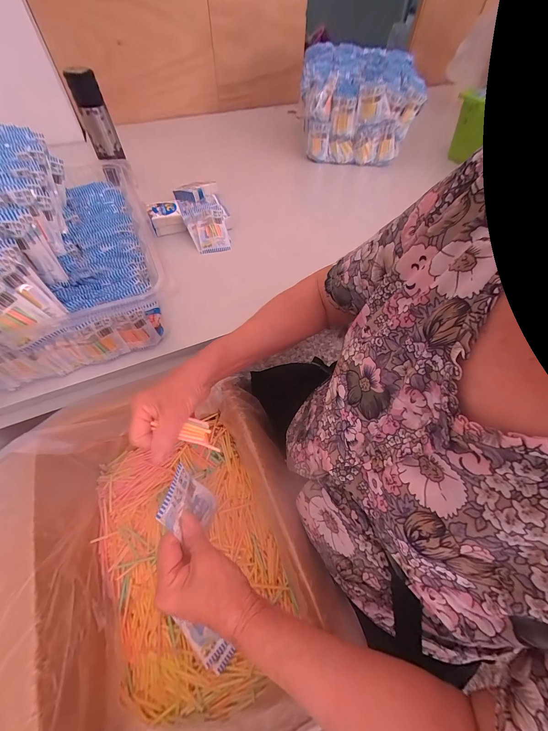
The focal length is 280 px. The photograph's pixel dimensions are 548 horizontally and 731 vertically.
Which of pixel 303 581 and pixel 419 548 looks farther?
pixel 303 581

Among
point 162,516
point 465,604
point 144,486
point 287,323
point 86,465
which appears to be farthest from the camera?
point 144,486

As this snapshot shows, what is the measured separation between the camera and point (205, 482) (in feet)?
1.604

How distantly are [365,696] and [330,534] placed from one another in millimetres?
117

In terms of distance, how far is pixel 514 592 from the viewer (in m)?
0.174

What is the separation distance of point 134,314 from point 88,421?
0.532 ft

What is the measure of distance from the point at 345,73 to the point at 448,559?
1105mm

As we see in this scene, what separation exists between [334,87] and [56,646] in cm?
119.5

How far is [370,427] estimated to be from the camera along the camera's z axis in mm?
266

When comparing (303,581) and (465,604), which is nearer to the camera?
(465,604)

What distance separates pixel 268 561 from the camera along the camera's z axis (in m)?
0.431

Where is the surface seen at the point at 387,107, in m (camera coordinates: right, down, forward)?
(0.306, -0.693, 0.748)

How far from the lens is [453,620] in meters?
0.210

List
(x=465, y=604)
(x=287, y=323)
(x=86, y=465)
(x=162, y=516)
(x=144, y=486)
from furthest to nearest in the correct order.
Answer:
(x=144, y=486), (x=86, y=465), (x=287, y=323), (x=162, y=516), (x=465, y=604)

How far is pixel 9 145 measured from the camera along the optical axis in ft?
1.463

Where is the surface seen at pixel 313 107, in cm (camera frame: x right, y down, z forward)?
(10.9, -71.2, 76.7)

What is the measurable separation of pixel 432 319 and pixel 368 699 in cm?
28.9

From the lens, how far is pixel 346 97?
30.04 inches

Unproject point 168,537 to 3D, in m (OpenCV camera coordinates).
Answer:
(-0.111, 0.179, 0.290)

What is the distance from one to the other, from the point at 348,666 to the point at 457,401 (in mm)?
231

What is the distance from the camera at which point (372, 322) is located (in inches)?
11.14

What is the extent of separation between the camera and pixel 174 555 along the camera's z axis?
280 mm

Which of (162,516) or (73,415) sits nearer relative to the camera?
(162,516)
